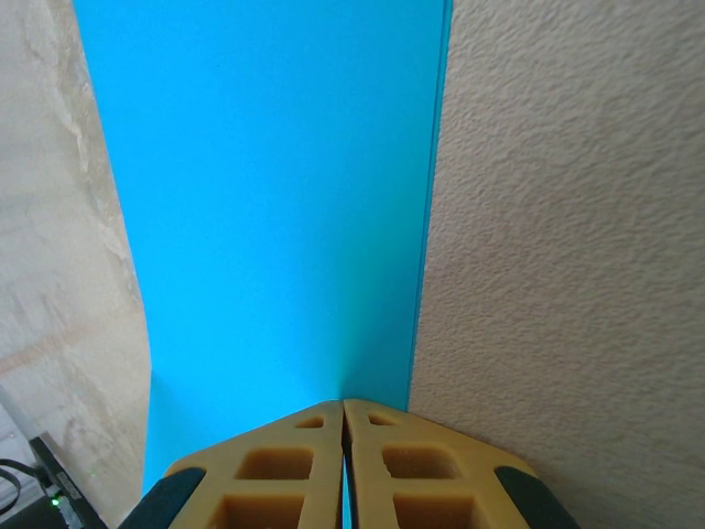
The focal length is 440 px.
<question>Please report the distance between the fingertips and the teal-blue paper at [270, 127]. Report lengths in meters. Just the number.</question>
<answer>0.062</answer>
